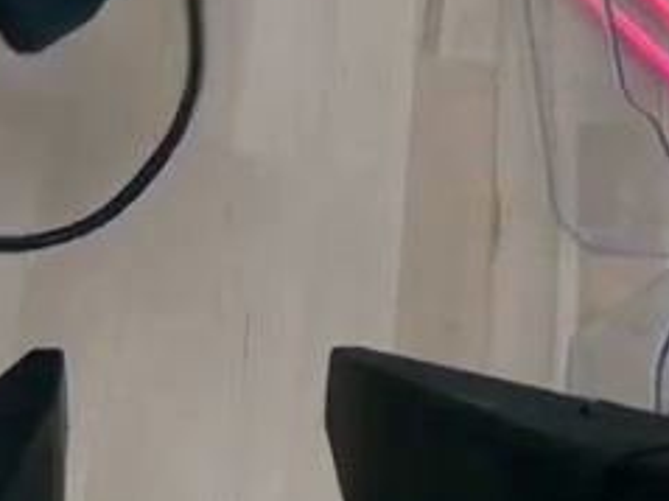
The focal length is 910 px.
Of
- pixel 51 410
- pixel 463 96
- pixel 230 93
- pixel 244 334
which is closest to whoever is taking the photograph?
pixel 51 410

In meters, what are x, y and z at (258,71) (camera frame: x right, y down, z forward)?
(-0.043, -0.100, 0.506)

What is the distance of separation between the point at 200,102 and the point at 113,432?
185mm

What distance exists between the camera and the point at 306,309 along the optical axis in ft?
1.557

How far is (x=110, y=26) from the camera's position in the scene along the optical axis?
1.606 ft

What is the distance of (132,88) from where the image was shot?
0.483m

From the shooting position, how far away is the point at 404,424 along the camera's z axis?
3.49 inches

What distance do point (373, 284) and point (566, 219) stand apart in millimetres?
116

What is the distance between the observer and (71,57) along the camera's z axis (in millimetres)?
478

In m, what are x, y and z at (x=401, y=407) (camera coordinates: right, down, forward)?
(0.006, 0.015, 0.089)

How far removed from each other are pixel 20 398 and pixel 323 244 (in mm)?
407

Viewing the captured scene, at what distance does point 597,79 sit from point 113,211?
0.291m

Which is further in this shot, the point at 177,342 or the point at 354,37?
the point at 354,37

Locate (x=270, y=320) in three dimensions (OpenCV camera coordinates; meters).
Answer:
(-0.034, 0.036, 0.467)

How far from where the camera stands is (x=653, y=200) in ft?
1.800

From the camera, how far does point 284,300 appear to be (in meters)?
0.472

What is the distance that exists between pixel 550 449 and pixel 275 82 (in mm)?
452

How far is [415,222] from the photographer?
1.659ft

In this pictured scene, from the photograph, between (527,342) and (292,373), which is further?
(527,342)

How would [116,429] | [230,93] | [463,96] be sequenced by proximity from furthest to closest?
1. [463,96]
2. [230,93]
3. [116,429]

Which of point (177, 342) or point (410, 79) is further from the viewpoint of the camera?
point (410, 79)

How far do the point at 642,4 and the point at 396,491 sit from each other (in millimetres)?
552

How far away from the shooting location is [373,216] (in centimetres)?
50.0
